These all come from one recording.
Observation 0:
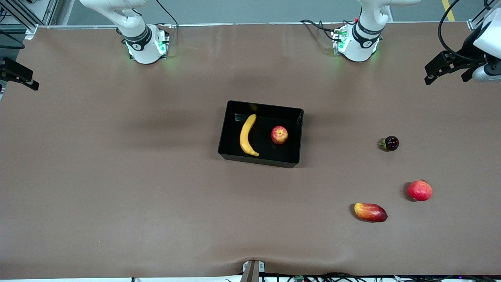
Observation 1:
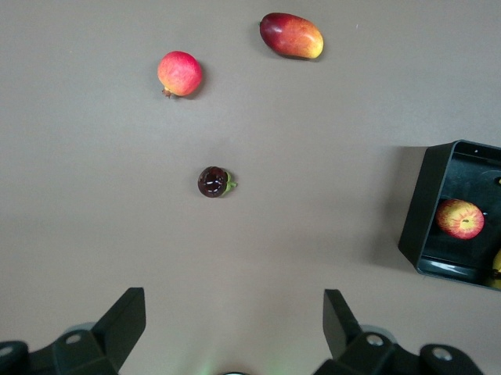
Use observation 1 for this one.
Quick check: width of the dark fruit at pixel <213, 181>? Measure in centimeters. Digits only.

7

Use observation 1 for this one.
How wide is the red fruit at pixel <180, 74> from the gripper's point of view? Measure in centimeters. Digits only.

8

